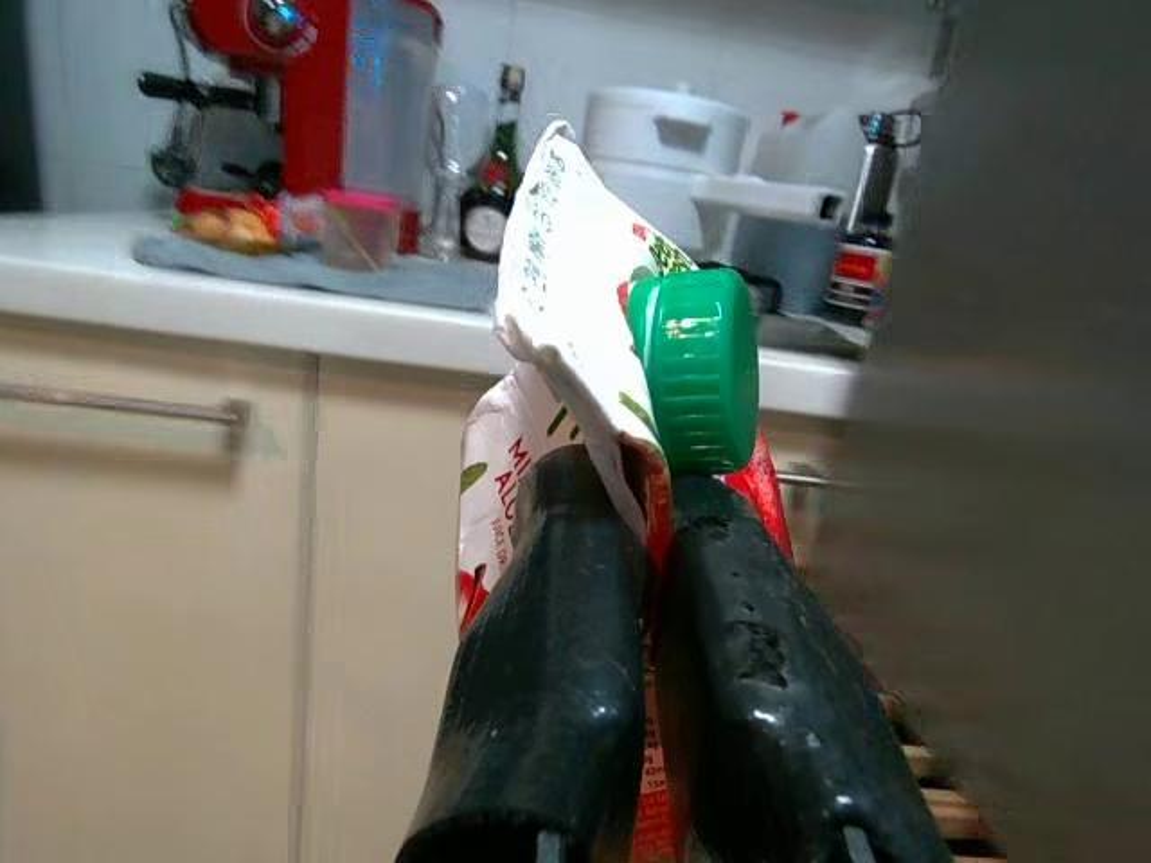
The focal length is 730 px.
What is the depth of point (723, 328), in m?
0.087
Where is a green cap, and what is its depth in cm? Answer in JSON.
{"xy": [700, 367], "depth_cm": 8.4}
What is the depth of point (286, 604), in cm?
56.7
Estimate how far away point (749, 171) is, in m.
0.977
